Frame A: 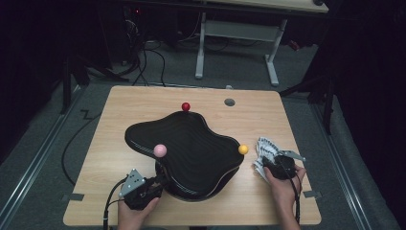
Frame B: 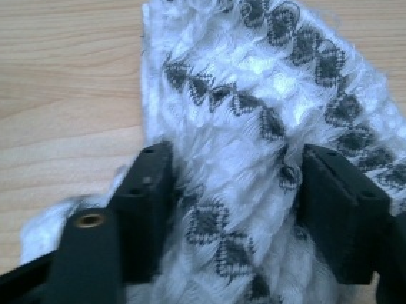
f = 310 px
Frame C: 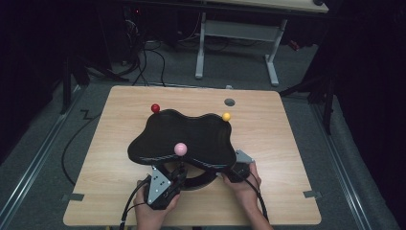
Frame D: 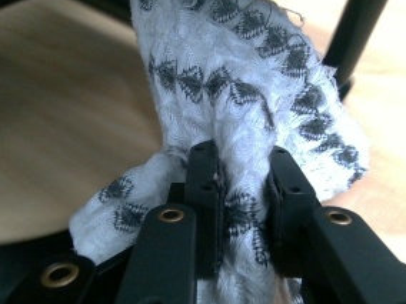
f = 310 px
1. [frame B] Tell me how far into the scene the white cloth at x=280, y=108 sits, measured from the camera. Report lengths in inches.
3.9 inches
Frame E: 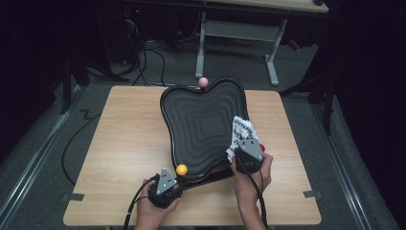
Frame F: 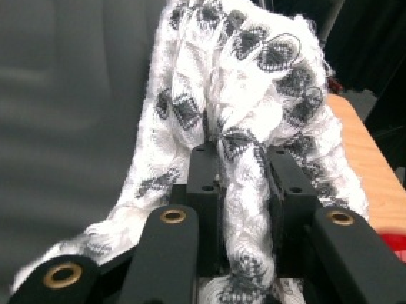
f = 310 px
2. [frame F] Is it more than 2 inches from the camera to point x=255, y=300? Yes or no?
yes
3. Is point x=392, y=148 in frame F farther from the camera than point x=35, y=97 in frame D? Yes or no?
yes
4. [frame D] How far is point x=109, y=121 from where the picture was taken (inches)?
6.3 inches
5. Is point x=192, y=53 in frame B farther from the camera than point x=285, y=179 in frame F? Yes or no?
yes
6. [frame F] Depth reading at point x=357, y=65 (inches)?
77.7 inches
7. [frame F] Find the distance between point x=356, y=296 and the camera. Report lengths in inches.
2.0 inches
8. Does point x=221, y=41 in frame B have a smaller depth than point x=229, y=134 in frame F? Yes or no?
no
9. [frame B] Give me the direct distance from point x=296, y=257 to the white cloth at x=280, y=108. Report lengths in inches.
1.8 inches
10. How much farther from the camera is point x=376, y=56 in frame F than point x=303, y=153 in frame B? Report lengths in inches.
71.9 inches
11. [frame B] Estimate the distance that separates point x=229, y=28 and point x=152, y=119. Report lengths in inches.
1.8 inches
